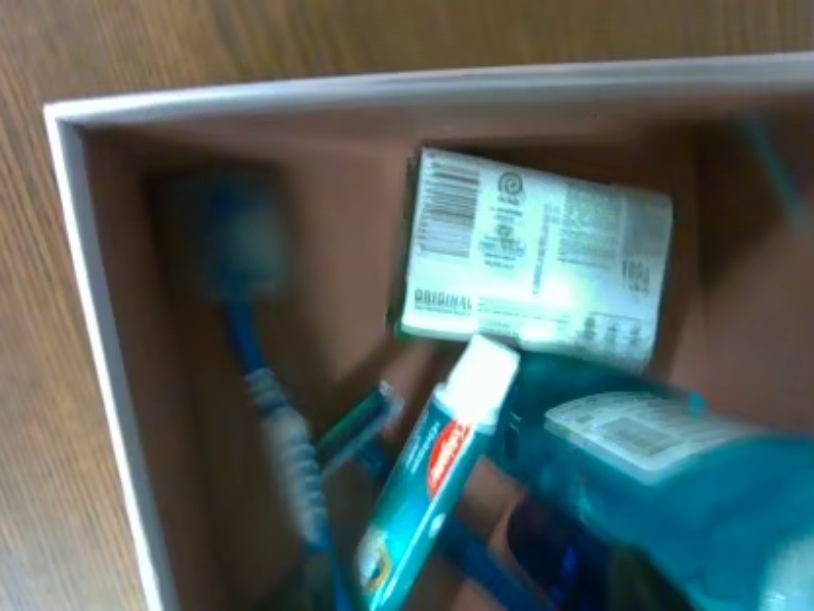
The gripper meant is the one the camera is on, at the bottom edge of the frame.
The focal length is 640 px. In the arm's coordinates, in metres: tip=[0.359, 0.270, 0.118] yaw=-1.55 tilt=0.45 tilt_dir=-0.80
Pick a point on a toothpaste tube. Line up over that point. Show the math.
Toothpaste tube: at (454, 427)
Going straight down, the gripper lands at: (333, 410)
Offset right in the image ≈ 0.031 m
Offset up in the image ≈ 0.000 m
Image right, in the arm's axes = (cos(yaw), sin(yaw)) = (cos(-1.55), sin(-1.55)) = (0.021, -1.000)
Image up, in the arm's axes = (-sin(yaw), cos(yaw)) = (1.000, 0.021)
Move = offset right * image right + offset up * image up = 0.031 * (0.021, -1.000) + 0.000 * (1.000, 0.021) = (0.001, -0.031) m
Target = tip + move = (0.359, 0.270) + (0.001, -0.031) = (0.360, 0.239) m
Distance to move = sqrt(0.001^2 + (-0.031)^2) = 0.031 m
Lined up before moving (within 0.02 m)? 0.031 >= 0.02, so no
